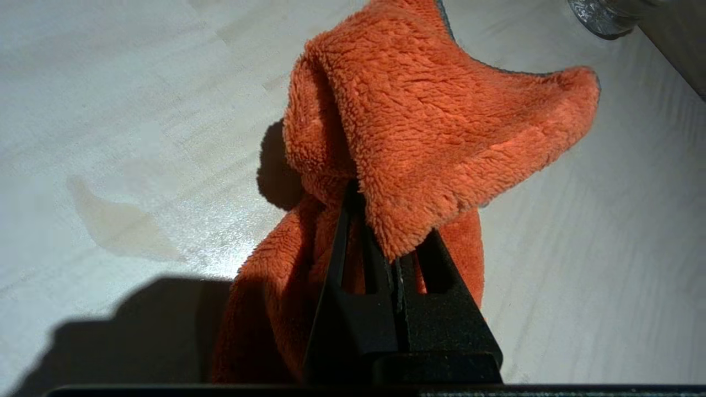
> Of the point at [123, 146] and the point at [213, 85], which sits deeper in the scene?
The point at [213, 85] is further away.
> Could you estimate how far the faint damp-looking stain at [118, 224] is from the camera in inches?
Looks like 5.6 inches.
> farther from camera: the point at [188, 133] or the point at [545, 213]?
The point at [545, 213] lies farther out.
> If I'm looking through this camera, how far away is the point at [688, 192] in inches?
I'd say 11.8 inches.
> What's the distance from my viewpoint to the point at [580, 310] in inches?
It's about 8.6 inches away.
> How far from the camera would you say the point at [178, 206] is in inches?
6.0 inches.
